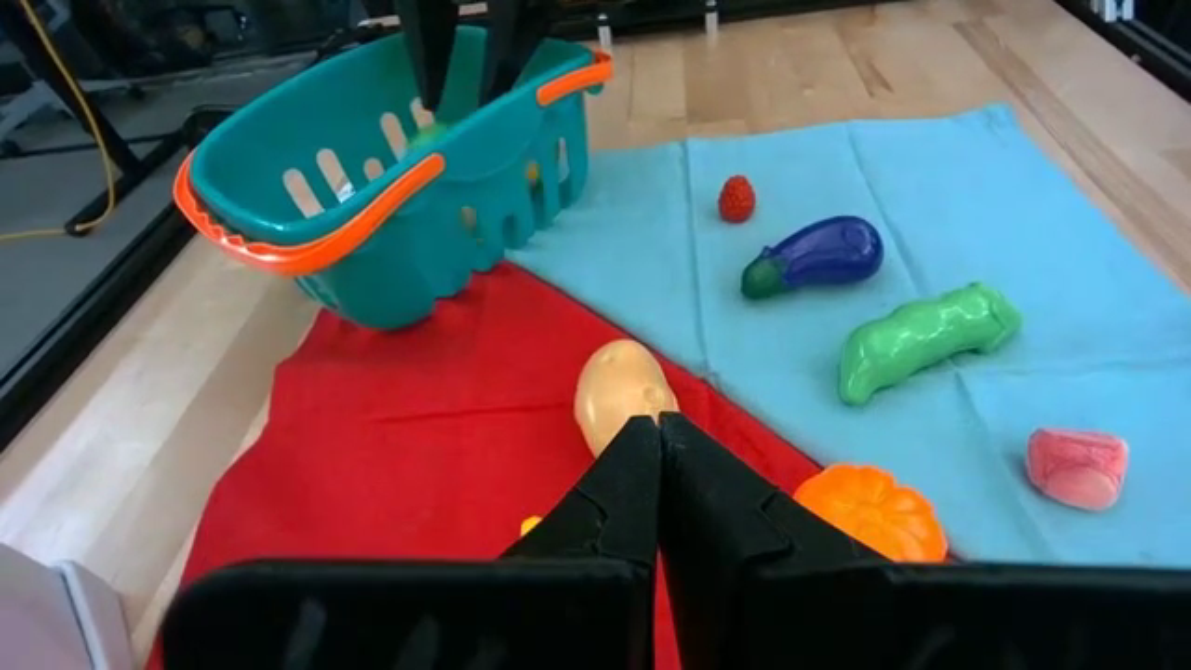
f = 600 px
Could you tell me whether the eggplant at (819,255) would fit into a gap 1.9 cm wide? (Y/N)
Answer:
N
I'm curious how wide the cucumber at (927,335) is. [centimetres] A rough figure will do.
Answer:
Roughly 3 cm
i need the depth for the red cloth at (410,438)
[centimetres] A rough figure will do.
Answer:
Roughly 28 cm
Which one is more in the foreground, the eggplant at (819,255) or the basket at (374,187)?
Answer:
The basket
